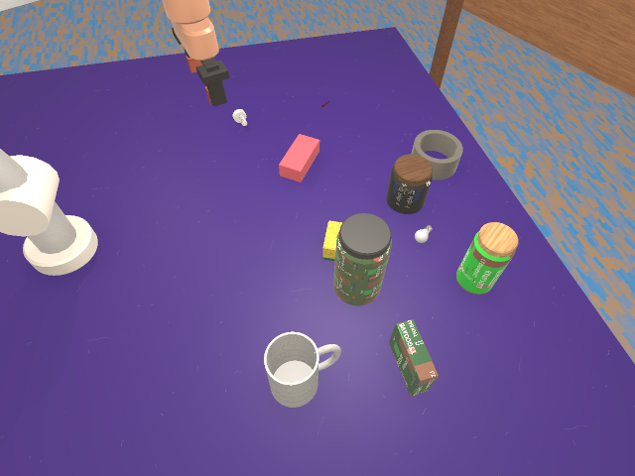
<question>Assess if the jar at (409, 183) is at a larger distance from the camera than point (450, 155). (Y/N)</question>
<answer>N.</answer>
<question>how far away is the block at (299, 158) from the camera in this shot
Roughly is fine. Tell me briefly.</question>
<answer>From where the picture was taken, the block at (299, 158) is about 0.87 meters away.</answer>
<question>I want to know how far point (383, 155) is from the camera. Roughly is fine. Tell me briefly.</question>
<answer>The estimated depth of point (383, 155) from the camera is 0.93 meters.</answer>
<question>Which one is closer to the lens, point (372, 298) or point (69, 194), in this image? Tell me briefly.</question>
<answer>Of point (372, 298) and point (69, 194), the lower depth value goes to point (372, 298).</answer>
